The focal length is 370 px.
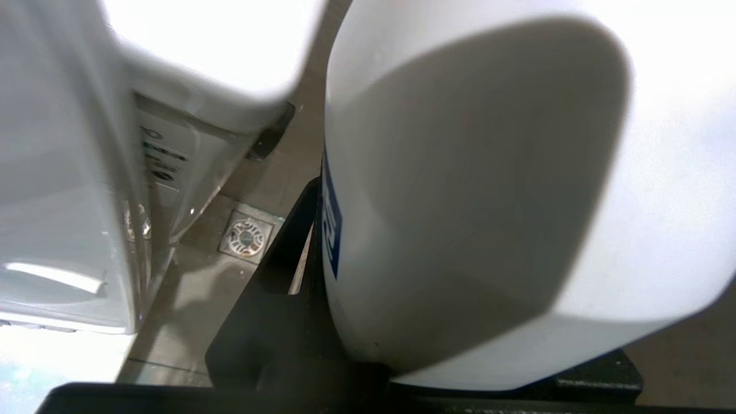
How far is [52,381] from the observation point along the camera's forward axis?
33.0cm

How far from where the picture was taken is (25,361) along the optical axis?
32.1cm

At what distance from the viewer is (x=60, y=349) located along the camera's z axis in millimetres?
335

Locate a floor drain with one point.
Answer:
(246, 237)
